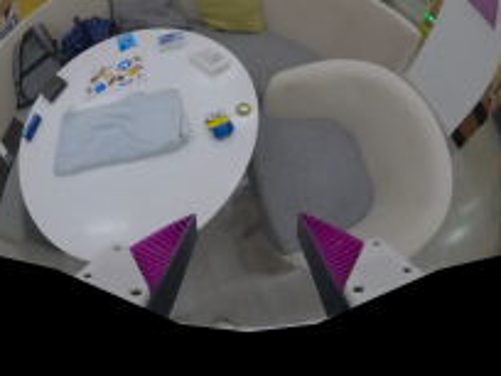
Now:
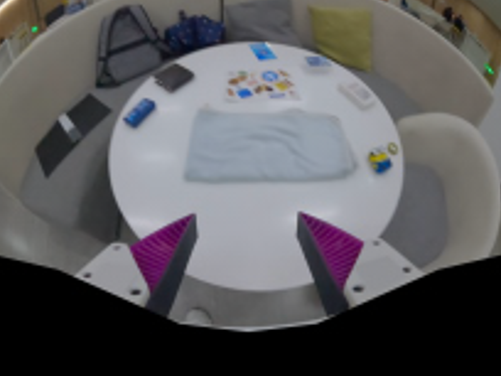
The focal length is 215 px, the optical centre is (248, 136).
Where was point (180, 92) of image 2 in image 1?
[57, 100]
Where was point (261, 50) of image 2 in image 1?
[125, 40]
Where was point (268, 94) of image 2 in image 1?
[119, 83]
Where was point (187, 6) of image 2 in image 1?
[81, 11]
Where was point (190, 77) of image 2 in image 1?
[64, 84]
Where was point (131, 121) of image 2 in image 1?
[27, 137]
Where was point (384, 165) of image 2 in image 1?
[222, 130]
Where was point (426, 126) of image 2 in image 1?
[309, 77]
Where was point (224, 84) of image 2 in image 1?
[87, 84]
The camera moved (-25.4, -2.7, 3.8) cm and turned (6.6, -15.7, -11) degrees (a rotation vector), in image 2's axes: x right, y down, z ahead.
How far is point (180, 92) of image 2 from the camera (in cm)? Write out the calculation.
Match in image 1: (57, 100)
Lens distortion: too large to triangulate
Depth by eye ≈ 61.8 cm
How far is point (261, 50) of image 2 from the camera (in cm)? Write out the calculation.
Match in image 1: (125, 40)
Lens distortion: too large to triangulate
Depth by eye ≈ 77.5 cm
